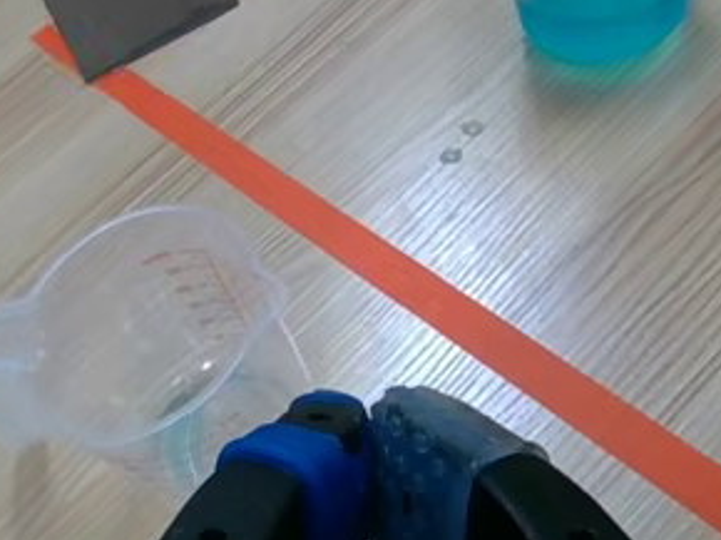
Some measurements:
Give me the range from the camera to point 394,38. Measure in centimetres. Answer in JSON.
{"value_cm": 50.3}
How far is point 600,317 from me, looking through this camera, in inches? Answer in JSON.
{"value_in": 15.3}
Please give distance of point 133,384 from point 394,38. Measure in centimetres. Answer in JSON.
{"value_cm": 22.3}
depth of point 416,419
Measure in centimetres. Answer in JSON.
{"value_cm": 9.4}
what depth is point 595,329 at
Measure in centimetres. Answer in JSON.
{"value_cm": 38.5}
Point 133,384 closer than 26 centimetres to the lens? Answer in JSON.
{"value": false}
